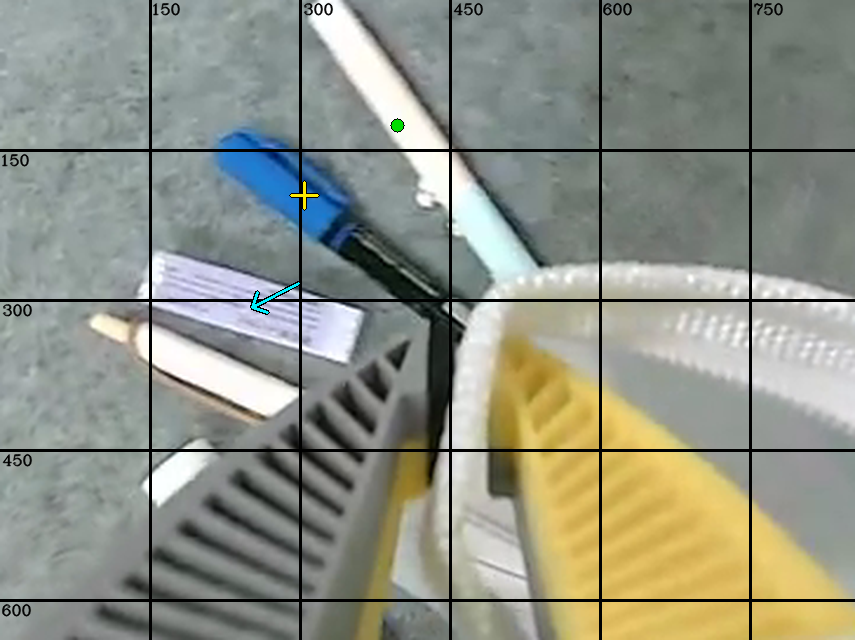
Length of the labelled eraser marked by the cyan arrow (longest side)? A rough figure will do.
~2 in.
